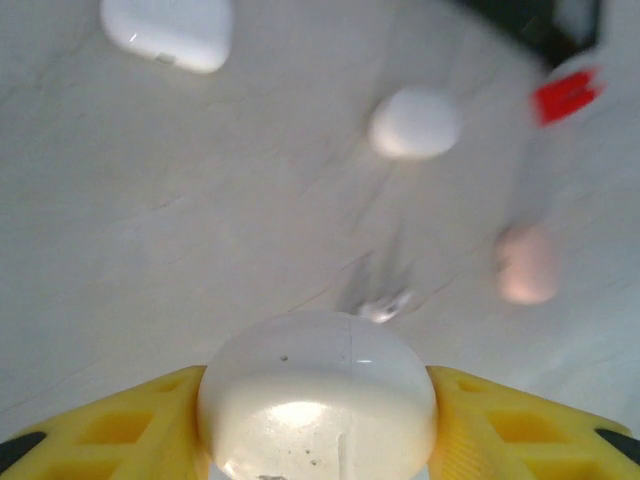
Guess how far the spot at (x=467, y=32) is from the lens. Round it. Tell me briefly.

The depth is 0.31 meters.

Guess how far the white charging case at (x=318, y=395) is from the lens. Round it. Tell me briefly.

The depth is 0.07 meters.

Guess how far the spot at (x=294, y=280) is from the lens. Round it. Tell me briefly.

The depth is 0.22 meters.

